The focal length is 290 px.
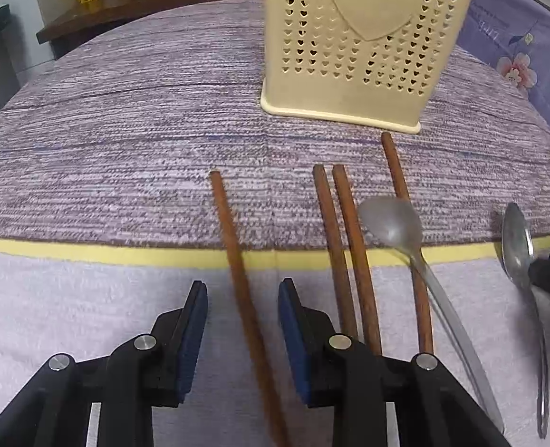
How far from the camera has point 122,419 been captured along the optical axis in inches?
1.68

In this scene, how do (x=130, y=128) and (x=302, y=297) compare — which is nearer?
(x=302, y=297)

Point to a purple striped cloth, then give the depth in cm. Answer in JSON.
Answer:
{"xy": [129, 142], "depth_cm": 18.3}

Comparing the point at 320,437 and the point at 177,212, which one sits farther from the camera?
the point at 177,212

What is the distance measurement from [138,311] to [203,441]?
0.219 ft

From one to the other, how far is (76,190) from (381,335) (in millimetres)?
196

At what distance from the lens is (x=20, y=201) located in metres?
0.147

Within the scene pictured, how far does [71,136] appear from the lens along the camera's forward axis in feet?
0.608

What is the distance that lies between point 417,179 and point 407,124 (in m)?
0.056

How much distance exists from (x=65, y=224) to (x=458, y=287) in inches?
9.14

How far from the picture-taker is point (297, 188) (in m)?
0.170

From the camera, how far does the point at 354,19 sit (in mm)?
141

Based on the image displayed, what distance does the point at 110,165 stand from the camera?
0.170 meters

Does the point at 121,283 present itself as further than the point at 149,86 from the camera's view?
No

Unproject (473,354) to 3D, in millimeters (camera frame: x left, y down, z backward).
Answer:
(-108, 69, -117)

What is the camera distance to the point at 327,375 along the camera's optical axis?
6.8cm

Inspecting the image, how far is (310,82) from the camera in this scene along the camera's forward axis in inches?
7.37

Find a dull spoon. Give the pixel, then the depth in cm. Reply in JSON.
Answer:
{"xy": [392, 222], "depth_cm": 15.9}

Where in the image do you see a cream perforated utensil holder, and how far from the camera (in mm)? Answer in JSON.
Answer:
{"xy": [365, 22], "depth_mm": 142}

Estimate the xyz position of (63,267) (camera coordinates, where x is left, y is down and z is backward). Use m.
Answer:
(0.113, 0.025, -0.127)
